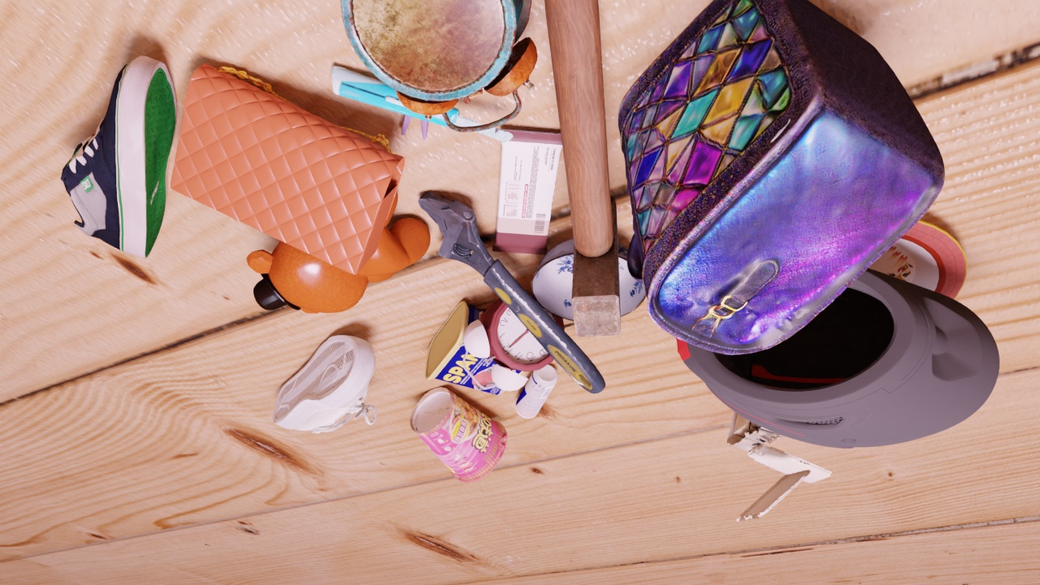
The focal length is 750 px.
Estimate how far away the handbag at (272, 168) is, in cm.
61.8
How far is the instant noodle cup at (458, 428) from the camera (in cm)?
99.8
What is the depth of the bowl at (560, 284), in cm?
74.5
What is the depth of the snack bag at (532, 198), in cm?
68.8
